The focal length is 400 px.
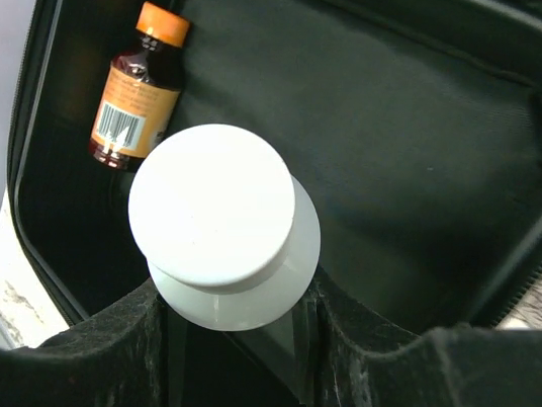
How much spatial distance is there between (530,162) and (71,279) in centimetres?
25.4

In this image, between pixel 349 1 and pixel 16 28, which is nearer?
pixel 349 1

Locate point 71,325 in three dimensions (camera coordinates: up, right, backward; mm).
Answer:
(-72, -119, -230)

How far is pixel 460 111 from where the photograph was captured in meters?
0.181

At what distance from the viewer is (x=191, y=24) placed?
0.257m

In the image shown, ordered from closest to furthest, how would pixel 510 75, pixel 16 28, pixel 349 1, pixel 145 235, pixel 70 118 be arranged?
pixel 145 235 → pixel 510 75 → pixel 349 1 → pixel 70 118 → pixel 16 28

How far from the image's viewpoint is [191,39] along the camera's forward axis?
0.258m

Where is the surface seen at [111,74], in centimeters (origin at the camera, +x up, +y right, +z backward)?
(7.9, -9.7, -24.1)

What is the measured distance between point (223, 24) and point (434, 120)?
0.454ft

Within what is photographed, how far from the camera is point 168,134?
0.274m

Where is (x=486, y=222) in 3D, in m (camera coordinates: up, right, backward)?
(-0.008, 0.097, -0.179)

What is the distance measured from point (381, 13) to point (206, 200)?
162 mm

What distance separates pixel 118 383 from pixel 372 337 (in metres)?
0.044

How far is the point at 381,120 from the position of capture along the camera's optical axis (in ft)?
0.657

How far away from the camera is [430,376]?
37mm

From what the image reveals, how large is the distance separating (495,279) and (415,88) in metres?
0.093

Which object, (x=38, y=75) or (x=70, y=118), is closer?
(x=38, y=75)

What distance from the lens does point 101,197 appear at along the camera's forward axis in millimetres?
310

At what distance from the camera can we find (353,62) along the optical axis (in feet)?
0.671

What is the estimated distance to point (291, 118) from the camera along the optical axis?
226 millimetres

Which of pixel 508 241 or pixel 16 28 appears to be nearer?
pixel 508 241

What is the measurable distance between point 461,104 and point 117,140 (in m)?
0.194

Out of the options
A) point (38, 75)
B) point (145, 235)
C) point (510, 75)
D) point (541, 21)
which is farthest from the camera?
point (38, 75)
